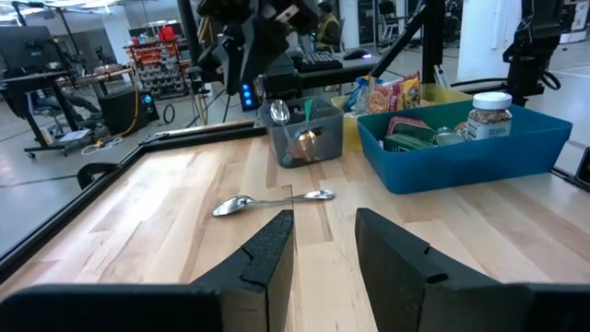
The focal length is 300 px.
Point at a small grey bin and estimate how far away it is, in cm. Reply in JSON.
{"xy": [324, 124], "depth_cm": 52.2}
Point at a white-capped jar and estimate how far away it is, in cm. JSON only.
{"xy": [490, 116], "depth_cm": 39.9}
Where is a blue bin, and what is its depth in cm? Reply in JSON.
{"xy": [519, 155], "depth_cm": 39.6}
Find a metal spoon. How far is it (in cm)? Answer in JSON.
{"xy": [236, 203], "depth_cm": 44.3}
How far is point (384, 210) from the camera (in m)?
0.389
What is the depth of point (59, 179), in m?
3.093
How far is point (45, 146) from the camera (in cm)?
368.7
